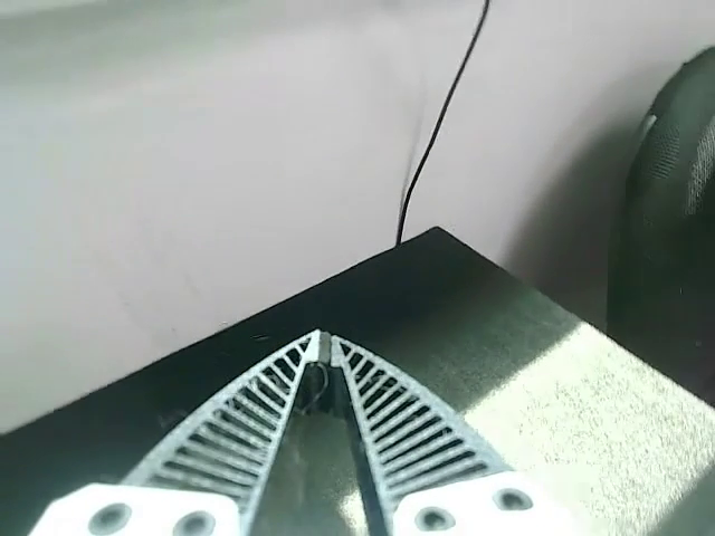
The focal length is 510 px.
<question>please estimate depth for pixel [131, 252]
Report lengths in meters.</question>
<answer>It's 0.306 m away.</answer>
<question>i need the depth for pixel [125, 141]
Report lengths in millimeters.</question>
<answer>Close to 266 mm.</answer>
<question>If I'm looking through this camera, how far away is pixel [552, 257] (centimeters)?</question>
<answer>It's roughly 61.0 cm from the lens.</answer>
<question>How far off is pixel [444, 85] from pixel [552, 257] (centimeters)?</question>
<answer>Best guess: 32.5 cm.</answer>
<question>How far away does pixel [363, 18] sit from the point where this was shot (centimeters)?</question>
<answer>About 29.8 cm.</answer>
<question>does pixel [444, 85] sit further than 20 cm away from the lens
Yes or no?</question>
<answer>yes</answer>
